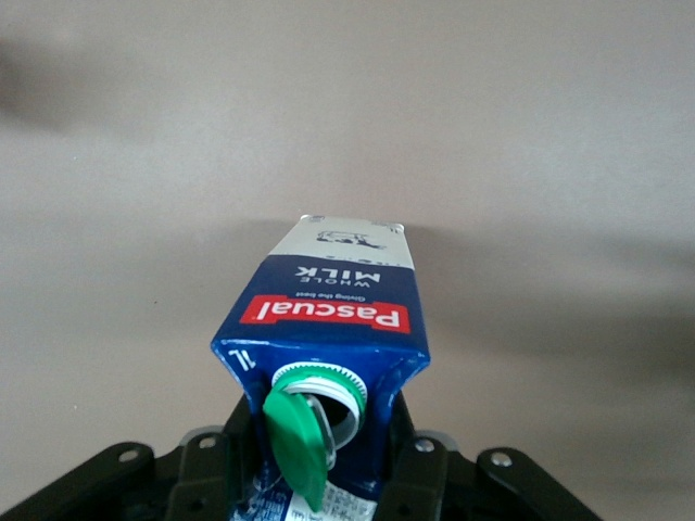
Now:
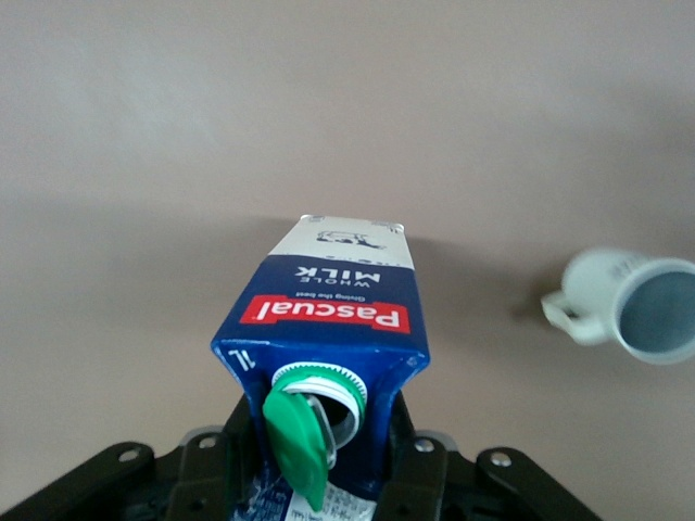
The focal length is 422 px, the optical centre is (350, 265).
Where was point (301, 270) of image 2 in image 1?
moved
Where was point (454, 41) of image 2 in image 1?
[670, 177]
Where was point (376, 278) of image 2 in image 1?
moved
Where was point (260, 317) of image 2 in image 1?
moved
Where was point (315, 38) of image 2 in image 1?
[535, 187]
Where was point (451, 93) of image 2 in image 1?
[668, 225]
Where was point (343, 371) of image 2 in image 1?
moved
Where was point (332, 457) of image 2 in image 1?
moved
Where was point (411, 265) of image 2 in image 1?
moved
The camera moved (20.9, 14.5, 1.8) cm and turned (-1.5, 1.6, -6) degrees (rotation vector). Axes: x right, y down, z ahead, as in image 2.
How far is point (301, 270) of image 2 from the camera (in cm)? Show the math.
Same point in image 1: it moved, so can't triangulate
Depth ≈ 16.7 cm
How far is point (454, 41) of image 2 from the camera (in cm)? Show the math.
Same point in image 1: (670, 177)
Lens distortion: small
With the camera's turn undone = (670, 177) rotated by (1.5, -1.6, 6) degrees = (661, 200)
Shift in x = 661 - 454 = 207 px
Pixels from centre = 661 - 350 = 311 px
Depth = (focal length * move right - pixels from centre * move ahead) / shift = (422 * 20.9 - 311 * 1.8) / 207 = (8819.8 - 559.8) / 207 = 8260 / 207 = 39.9 cm
